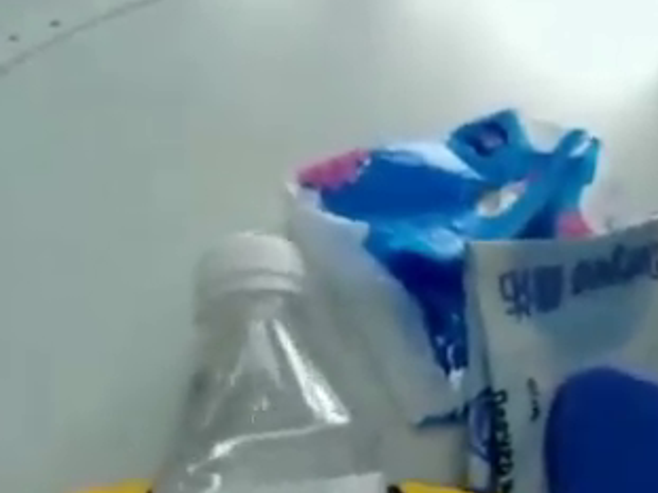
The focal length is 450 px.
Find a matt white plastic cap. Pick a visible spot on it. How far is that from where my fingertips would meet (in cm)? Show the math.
Where the fingertips would meet: at (263, 470), depth ≈ 12.4 cm
Matt white plastic cap: at (250, 261), depth ≈ 11.7 cm
Forward = object depth - fingertip depth = 11.7 - 12.4 = -0.7 cm
Right of the fingertips ≈ -0.3 cm
Down from the fingertips ≈ -6.0 cm
Distance = sqrt(forward^2 + right^2 + down^2) = sqrt((-0.7)^2 + (-0.3)^2 + (-6.0)^2) = 6.0 cm
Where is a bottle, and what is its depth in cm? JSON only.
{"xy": [269, 489], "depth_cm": 8.4}
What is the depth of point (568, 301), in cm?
13.6
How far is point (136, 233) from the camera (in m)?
0.172
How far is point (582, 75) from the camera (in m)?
0.247
